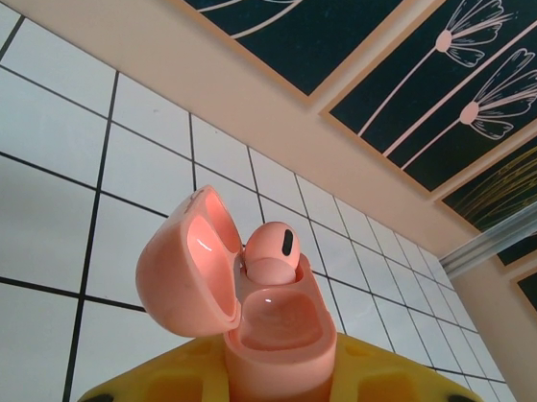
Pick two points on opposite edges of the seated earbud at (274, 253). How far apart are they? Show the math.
True size ≈ 1.4 cm
Edge pixels: (244, 253), (300, 253)
Apparent size = 300 - 244 = 56 px
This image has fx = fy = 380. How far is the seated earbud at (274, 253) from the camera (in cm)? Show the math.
Depth = focal length × true size / apparent size = 380 × 1.4 / 56 = 9.5 cm
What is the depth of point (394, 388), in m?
0.069
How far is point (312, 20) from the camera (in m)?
0.443
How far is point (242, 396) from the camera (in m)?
0.068
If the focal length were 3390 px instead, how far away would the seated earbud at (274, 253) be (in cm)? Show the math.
Depth = focal length × true size / apparent size = 3390 × 1.4 / 56 = 84.8 cm
